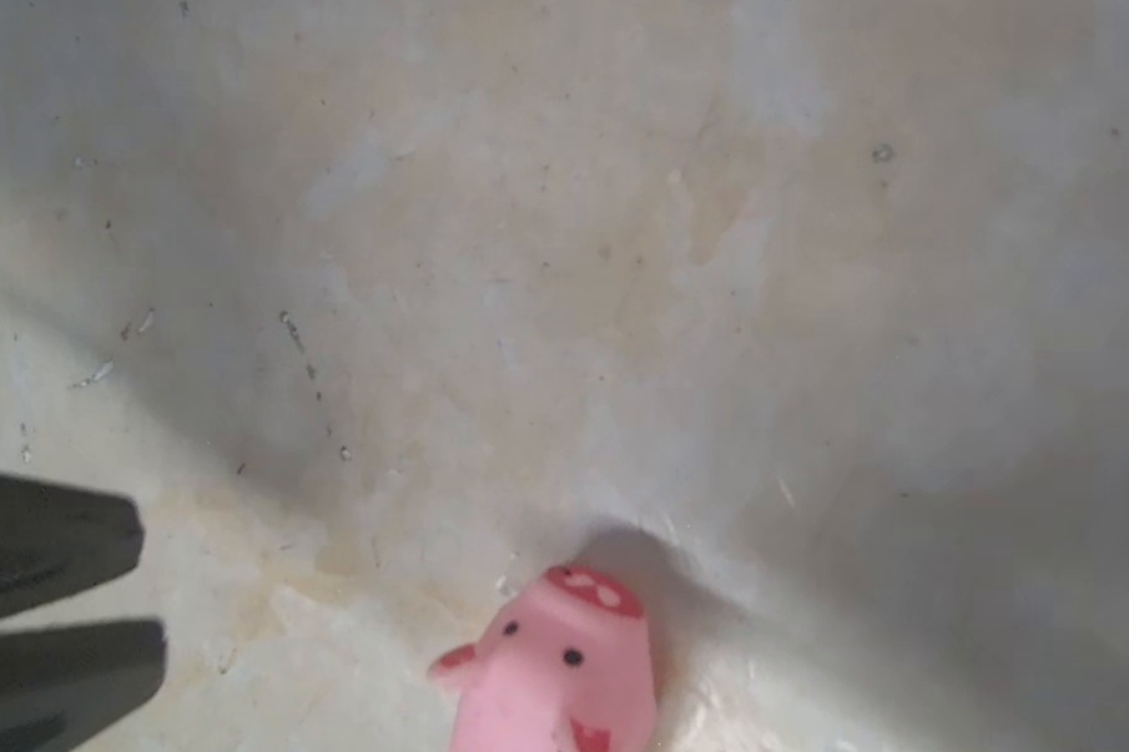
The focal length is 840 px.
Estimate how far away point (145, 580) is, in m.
0.214
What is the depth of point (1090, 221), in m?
0.109
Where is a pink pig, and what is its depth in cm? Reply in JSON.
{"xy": [555, 669], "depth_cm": 12.4}
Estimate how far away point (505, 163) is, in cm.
15.5
